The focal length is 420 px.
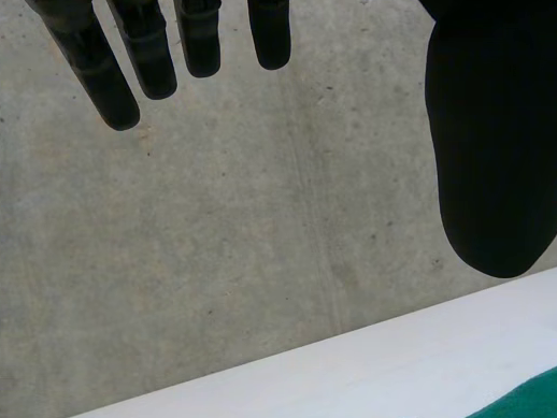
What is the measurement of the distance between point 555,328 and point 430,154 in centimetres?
34.5

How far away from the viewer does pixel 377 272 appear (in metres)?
0.76

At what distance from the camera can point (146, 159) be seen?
0.67 m

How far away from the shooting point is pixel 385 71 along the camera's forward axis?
2.466 feet

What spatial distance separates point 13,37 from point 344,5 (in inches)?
21.01

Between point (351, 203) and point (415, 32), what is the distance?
0.34m

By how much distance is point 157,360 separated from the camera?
0.68 metres

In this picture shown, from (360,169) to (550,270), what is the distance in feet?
1.44

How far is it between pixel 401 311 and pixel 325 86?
42.5cm

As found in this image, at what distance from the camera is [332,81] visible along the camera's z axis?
731 mm

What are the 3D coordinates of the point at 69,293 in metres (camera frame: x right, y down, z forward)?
(-0.324, 0.132, 0.650)

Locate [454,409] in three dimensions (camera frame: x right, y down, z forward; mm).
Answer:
(188, 215, 450)

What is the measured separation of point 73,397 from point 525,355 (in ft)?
2.13

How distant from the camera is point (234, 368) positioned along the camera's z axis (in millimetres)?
697

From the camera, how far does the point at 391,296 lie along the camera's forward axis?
0.76 meters

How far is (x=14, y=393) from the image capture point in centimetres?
63.7

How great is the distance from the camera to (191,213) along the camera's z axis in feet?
2.25

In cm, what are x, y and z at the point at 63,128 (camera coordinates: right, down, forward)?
(-32.9, -12.4, 64.2)
